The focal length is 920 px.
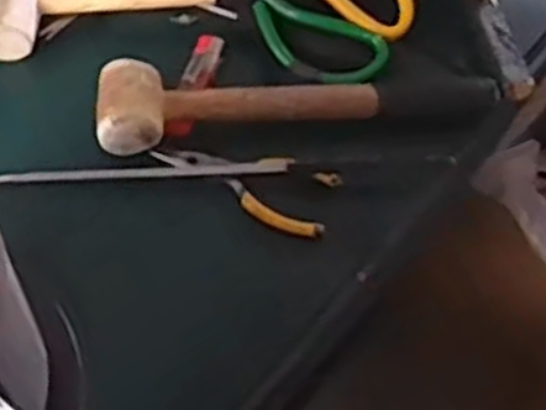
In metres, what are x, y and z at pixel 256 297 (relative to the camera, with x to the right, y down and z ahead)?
(-0.011, 0.056, 0.582)

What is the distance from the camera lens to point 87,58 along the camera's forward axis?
0.68 m

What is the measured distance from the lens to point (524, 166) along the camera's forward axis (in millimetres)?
1010

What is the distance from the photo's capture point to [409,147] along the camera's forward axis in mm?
594

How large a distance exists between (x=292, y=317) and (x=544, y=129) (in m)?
0.95

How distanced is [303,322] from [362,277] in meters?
0.05

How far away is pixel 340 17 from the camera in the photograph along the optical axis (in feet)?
2.11

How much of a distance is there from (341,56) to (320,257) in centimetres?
14.5

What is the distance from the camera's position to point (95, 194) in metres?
0.61

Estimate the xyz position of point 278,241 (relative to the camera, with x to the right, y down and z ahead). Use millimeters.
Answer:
(3, 22, 588)

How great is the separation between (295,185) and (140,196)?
0.10 m

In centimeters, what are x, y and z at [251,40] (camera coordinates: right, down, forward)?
(-1.6, -12.0, 66.8)

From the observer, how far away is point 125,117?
576 mm

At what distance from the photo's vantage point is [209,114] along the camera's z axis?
60.2 centimetres

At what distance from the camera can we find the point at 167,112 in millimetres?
600

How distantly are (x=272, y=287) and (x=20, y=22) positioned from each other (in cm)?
25.8

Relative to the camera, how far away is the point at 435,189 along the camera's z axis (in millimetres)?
588
